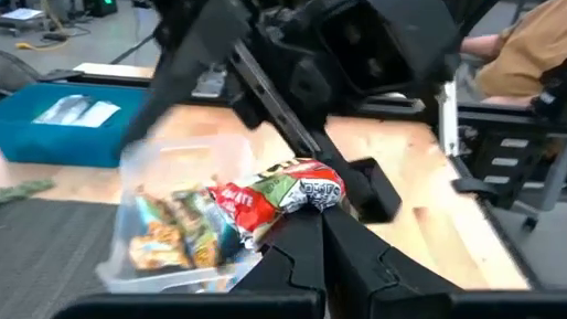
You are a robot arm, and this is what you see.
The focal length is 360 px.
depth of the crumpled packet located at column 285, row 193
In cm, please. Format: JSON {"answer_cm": 10.1}
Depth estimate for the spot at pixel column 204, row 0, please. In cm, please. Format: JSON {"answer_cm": 14.6}
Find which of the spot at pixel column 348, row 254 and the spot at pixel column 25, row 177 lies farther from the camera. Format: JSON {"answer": "spot at pixel column 25, row 177"}
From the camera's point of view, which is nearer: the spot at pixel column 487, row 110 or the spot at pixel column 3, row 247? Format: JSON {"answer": "spot at pixel column 3, row 247"}
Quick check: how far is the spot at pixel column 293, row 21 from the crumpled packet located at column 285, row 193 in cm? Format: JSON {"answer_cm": 10.6}
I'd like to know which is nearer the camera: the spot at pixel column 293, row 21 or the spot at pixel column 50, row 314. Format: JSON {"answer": "spot at pixel column 293, row 21"}
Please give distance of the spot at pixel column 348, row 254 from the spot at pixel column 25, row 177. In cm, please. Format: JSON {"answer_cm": 51.4}
